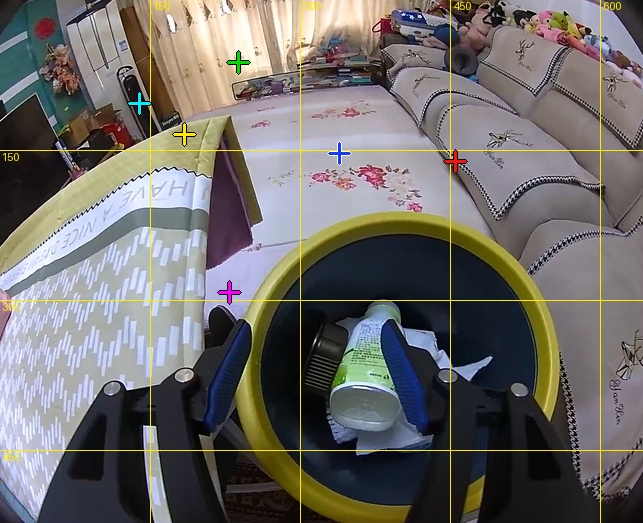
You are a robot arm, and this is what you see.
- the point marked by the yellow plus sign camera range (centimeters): 24.0
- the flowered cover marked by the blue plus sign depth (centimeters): 112.9
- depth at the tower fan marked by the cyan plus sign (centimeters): 149.0
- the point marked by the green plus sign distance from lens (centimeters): 187.3
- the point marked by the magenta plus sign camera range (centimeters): 73.3
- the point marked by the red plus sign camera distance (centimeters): 85.3
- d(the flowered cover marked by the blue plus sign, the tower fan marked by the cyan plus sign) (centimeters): 187.9
